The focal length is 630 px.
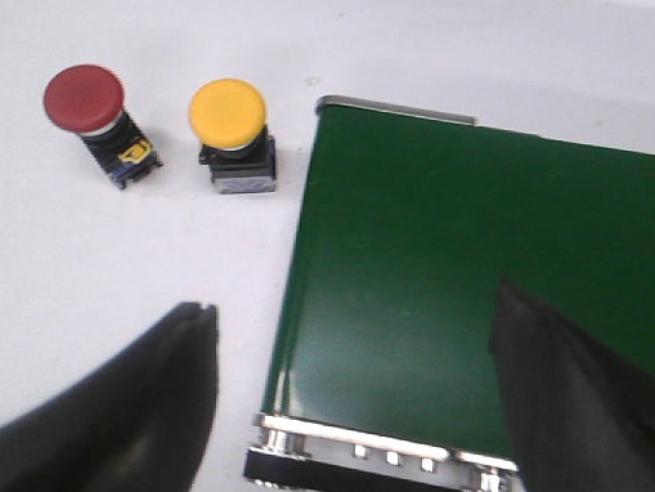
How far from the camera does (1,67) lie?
40.3cm

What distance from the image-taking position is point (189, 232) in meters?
0.37

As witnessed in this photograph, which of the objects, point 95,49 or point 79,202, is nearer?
point 79,202

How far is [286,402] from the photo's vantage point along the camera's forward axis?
273 millimetres

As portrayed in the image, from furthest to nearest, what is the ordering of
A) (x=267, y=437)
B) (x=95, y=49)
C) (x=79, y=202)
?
(x=95, y=49) → (x=79, y=202) → (x=267, y=437)

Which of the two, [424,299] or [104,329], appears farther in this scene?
[104,329]

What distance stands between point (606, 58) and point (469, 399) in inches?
10.14

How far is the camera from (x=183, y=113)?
39.1cm

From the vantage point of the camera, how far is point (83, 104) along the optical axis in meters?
0.31

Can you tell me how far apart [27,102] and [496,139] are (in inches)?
11.25

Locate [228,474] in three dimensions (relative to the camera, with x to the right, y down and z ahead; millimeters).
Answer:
(-49, 114, 332)

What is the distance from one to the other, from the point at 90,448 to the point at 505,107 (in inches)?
14.20

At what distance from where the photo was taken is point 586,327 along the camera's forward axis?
281 millimetres

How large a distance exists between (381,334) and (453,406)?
0.04 meters

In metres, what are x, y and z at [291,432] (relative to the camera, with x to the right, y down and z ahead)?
(-0.015, 0.076, 0.269)

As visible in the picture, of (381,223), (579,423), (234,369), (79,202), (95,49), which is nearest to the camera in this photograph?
(579,423)

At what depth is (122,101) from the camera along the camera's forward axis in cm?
31.6

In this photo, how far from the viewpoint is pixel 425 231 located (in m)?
0.29

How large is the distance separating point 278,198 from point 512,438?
0.901 feet

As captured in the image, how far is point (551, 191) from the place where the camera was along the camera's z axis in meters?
0.30

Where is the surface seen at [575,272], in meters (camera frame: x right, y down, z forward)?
(0.114, 0.012, 0.289)

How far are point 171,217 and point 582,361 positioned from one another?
1.010 ft

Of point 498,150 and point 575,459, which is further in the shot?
point 498,150
